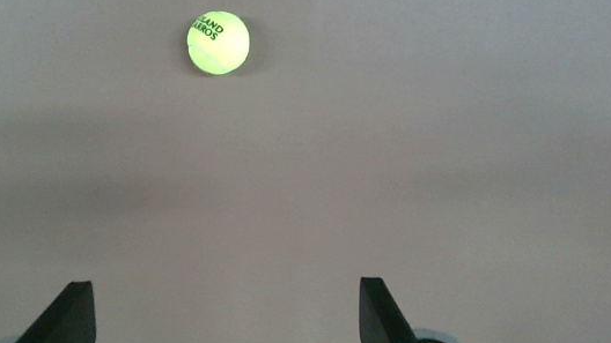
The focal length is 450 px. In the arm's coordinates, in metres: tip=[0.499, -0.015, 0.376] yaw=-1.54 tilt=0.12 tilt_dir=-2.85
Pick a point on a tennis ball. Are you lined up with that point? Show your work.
Tennis ball: pixel (216, 35)
Going straight down, the gripper lands at: (239, 108)
Gap right in the image ≈ -0.021 m
Gap up in the image ≈ 0.087 m
Image right, in the arm's axes = (cos(yaw), sin(yaw)) = (cos(-1.54), sin(-1.54)) = (0.031, -1.000)
Image up, in the arm's axes = (-sin(yaw), cos(yaw)) = (1.000, 0.031)
Move = gap right · image right + gap up · image up = -0.021 · (0.031, -1.000) + 0.087 · (1.000, 0.031) = (0.086, 0.024) m
Target = tip + move = (0.499, -0.015) + (0.086, 0.024) = (0.585, 0.009) m
Length of the move = √(0.086² + 0.024²) = 0.089 m
Lined up (within 0.02 m)? 0.089 ≥ 0.02, so no
